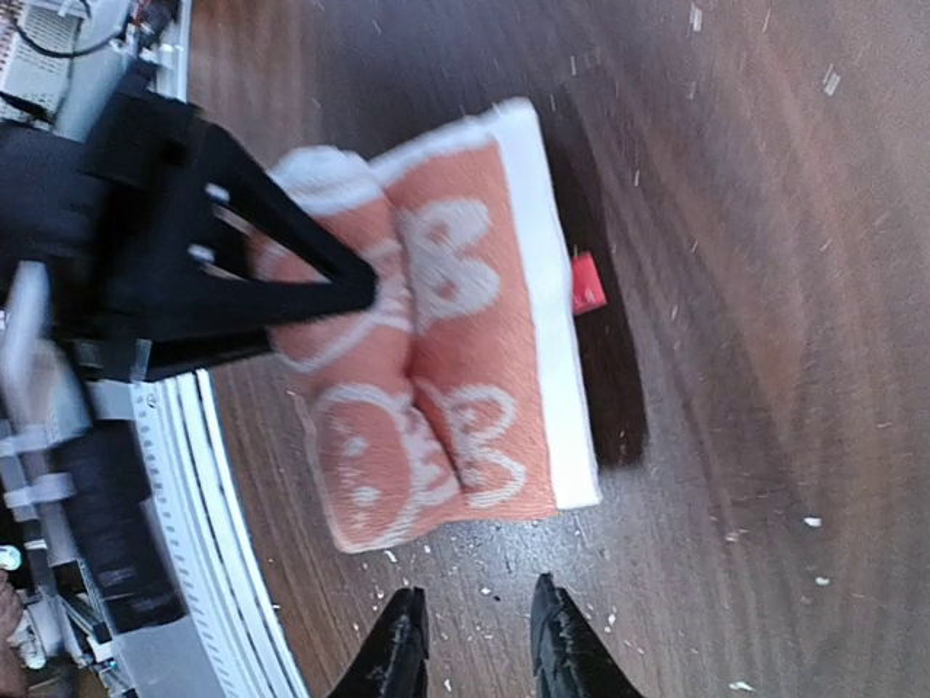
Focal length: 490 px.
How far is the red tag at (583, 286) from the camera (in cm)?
14.8
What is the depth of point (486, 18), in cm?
16.0
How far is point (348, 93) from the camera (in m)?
0.20
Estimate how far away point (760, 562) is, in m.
0.12
